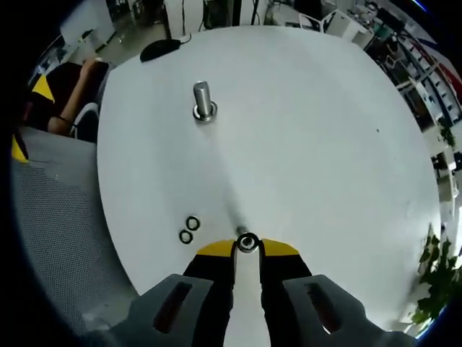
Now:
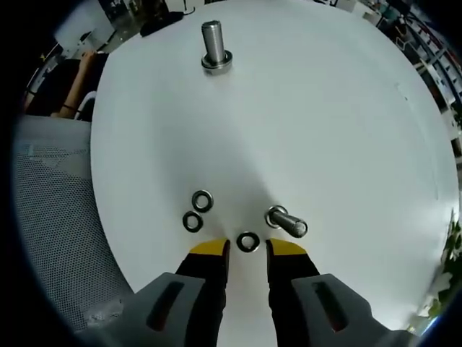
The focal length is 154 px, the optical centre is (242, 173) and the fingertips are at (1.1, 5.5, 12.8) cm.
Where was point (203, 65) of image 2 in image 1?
[193, 115]
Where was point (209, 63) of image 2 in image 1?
[199, 114]
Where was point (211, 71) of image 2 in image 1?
[200, 121]
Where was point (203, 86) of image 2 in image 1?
[192, 131]
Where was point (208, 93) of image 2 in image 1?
[196, 138]
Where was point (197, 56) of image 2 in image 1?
[189, 101]
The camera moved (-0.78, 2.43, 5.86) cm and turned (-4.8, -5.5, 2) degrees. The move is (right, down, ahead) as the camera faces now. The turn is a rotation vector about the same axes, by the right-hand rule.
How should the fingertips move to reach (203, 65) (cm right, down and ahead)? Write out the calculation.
Match in image 1: (193, 115)
Lens distortion: too large to triangulate
Estimated depth: about 13.6 cm
Right of the camera: about -4.4 cm
Down from the camera: about -12.1 cm
Offset = (right, down, depth) - fingertips = (-4.4, -12.1, 13.6) - (1.1, 5.5, 12.8) = (-5.5, -17.6, 0.8) cm
Between the fingers? no
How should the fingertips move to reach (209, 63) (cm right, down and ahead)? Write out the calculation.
Match in image 1: (199, 114)
Lens distortion: too large to triangulate
Estimated depth: about 13.3 cm
Right of the camera: about -3.6 cm
Down from the camera: about -12.0 cm
Offset = (right, down, depth) - fingertips = (-3.6, -12.0, 13.3) - (1.1, 5.5, 12.8) = (-4.7, -17.5, 0.5) cm
Between the fingers? no
